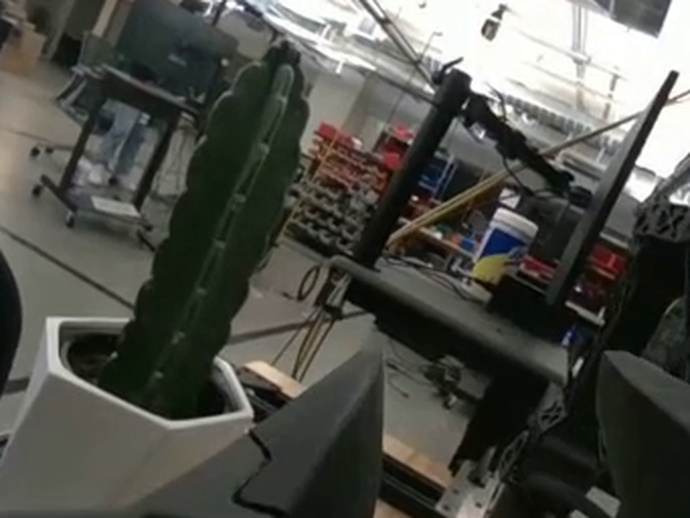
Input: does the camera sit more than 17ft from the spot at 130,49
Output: no
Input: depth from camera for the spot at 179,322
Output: 1.4ft
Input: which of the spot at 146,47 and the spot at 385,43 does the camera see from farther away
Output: the spot at 385,43
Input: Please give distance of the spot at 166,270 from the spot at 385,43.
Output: 14.6ft
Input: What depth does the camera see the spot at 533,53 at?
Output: 13.7ft
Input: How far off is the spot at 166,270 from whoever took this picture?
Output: 1.4ft
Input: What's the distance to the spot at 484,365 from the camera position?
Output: 3.3ft
